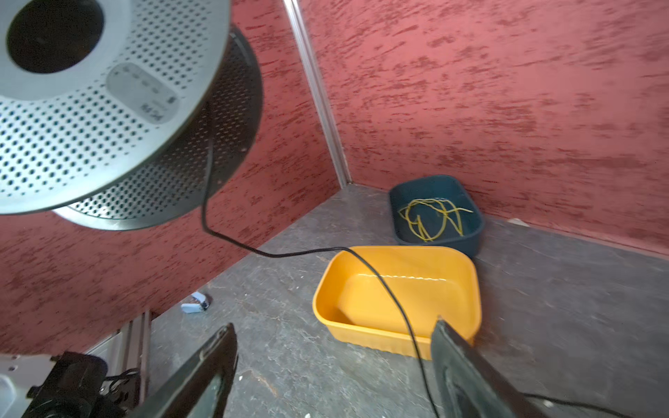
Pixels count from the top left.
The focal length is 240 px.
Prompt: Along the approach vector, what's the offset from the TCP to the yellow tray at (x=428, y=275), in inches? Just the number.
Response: 10.4

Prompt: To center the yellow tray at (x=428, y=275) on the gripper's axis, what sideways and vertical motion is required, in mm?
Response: 183 to the right; 215 down

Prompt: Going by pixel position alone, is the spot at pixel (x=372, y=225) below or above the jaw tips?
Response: above

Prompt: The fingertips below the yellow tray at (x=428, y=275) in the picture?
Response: yes

